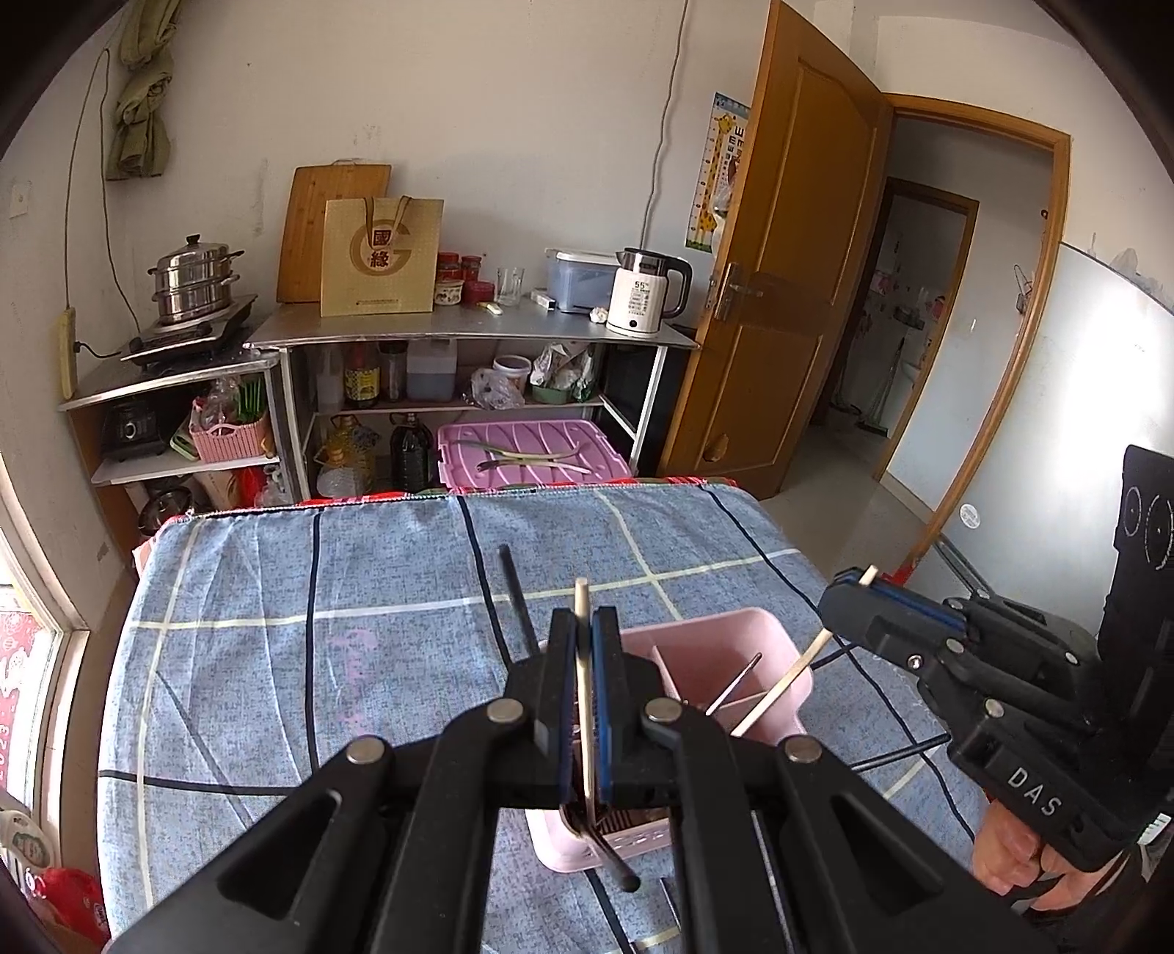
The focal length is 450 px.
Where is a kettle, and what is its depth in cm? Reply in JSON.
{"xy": [642, 279], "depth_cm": 107.3}
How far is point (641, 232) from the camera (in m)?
1.408
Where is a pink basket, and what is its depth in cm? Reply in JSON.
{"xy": [230, 442], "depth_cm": 86.9}
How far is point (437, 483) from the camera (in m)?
1.495
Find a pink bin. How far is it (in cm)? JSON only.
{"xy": [458, 442], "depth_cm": 133.6}
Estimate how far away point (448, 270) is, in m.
1.211
